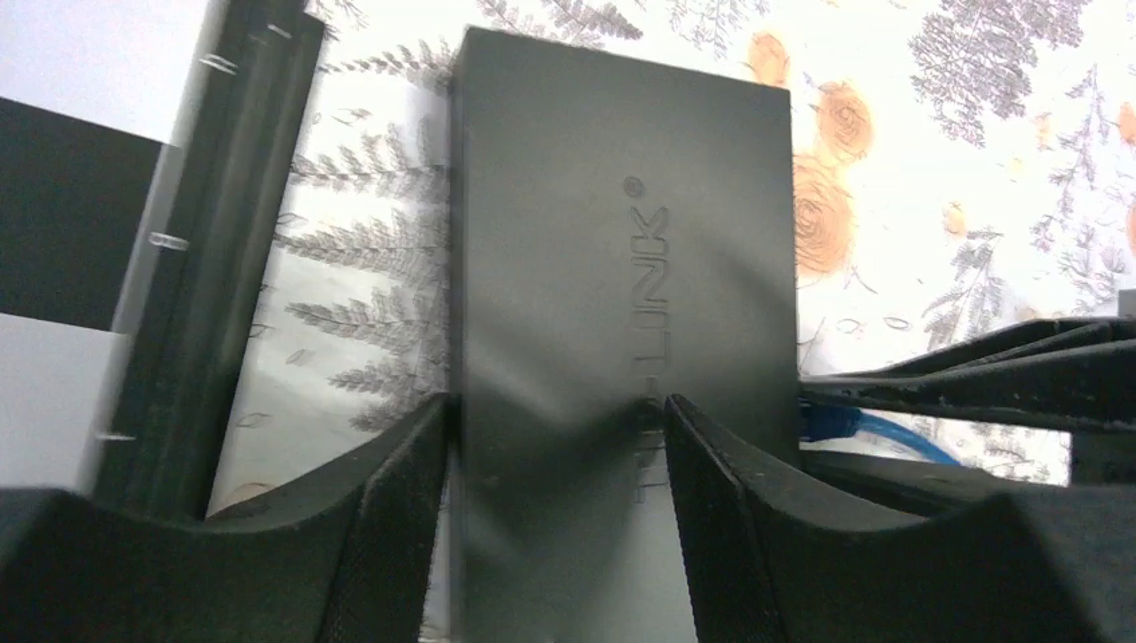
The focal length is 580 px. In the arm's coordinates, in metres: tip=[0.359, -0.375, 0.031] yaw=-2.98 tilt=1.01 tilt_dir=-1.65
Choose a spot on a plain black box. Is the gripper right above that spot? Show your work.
Plain black box: at (624, 295)
Where the gripper would land: (562, 399)
Error right in the image: about 0.015 m
Error up in the image: about 0.027 m
Image right, in the arm's axes = (cos(yaw), sin(yaw)) = (cos(-2.98), sin(-2.98)) = (-0.987, -0.161)
Image up, in the arm's axes = (-sin(yaw), cos(yaw)) = (0.161, -0.987)
Move = error right * image right + error up * image up = 0.015 * (-0.987, -0.161) + 0.027 * (0.161, -0.987) = (-0.010, -0.029) m
Goal = tip + move = (0.359, -0.375) + (-0.010, -0.029) = (0.349, -0.404) m
Distance to move = sqrt((-0.010)^2 + (-0.029)^2) = 0.031 m
Lined up (within 0.02 m)? 0.031 >= 0.02, so no
